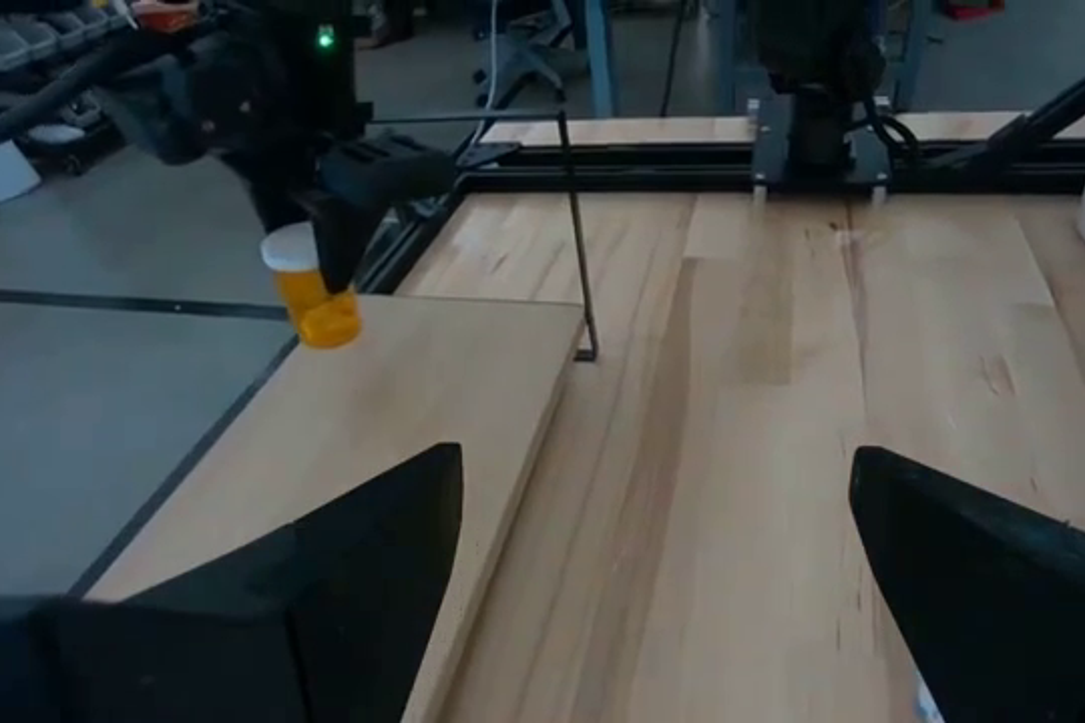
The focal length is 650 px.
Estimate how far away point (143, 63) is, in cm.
27.0
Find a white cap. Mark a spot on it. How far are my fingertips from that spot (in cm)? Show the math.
Where the fingertips would meet: at (671, 481), depth ≈ 11.0 cm
White cap: at (288, 250), depth ≈ 36.0 cm
Ahead = object depth − fingertip depth = 36.0 − 11.0 = 25.0 cm
Right of the fingertips ≈ -19.0 cm
Down from the fingertips ≈ -8.4 cm
Distance = √(ahead² + right² + down²) = √(25.0² + (-19.0)² + (-8.4)²) = 32.5 cm
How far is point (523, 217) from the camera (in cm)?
65.4
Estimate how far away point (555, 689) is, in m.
0.308
